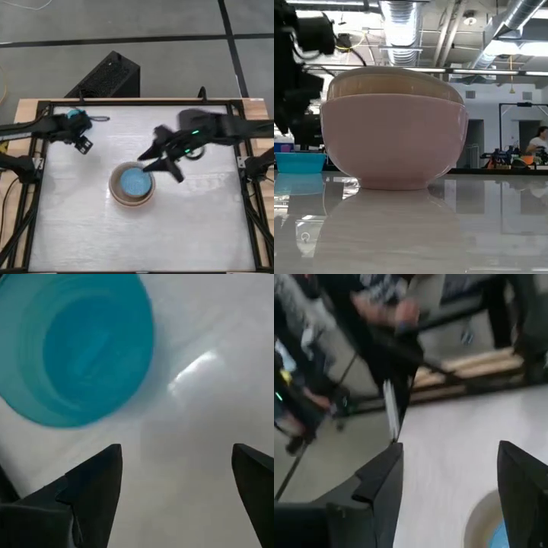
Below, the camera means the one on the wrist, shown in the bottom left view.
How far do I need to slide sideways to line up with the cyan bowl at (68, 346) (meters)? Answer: left 0.083 m
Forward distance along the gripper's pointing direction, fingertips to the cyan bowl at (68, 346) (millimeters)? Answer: 118 mm
